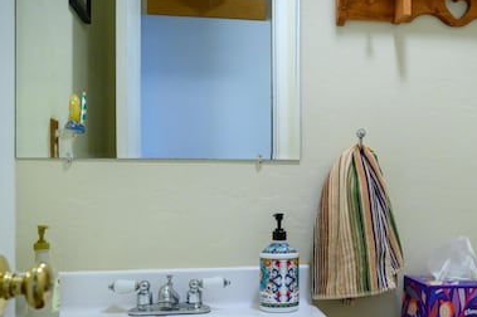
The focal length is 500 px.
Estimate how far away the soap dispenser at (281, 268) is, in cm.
108.6
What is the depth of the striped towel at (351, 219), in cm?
114.7
